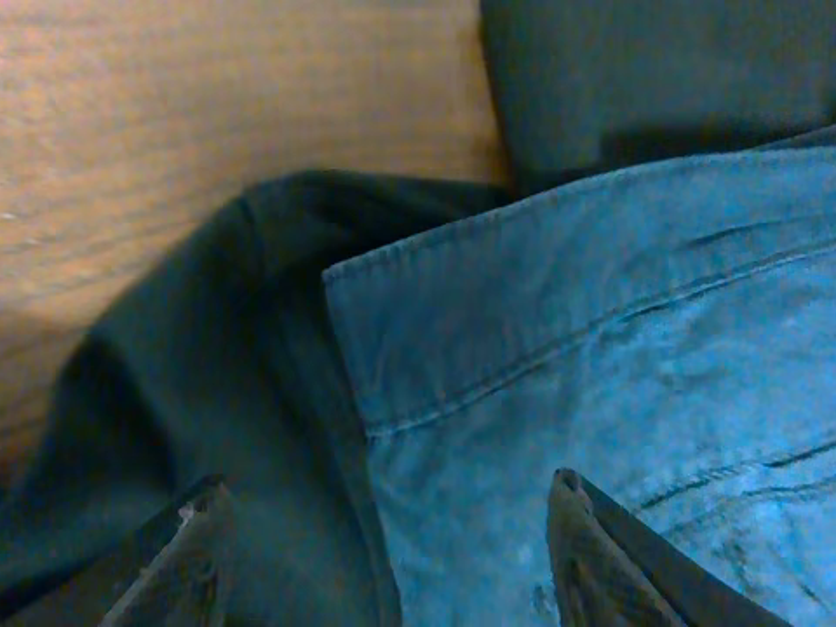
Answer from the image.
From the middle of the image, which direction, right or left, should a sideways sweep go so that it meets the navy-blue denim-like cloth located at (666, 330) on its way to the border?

right

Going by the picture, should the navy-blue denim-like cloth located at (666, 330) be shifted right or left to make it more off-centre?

right

